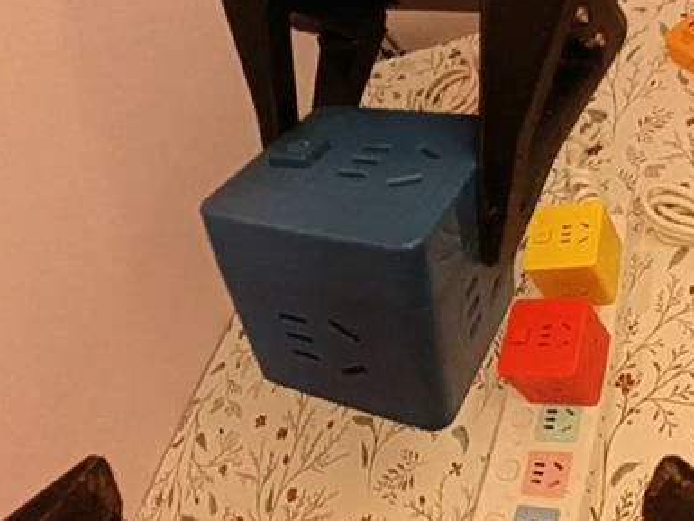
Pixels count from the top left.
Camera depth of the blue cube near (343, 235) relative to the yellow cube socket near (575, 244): closer.
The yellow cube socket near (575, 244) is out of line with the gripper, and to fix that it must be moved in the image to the left.
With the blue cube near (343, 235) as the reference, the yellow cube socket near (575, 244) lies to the right in the picture.
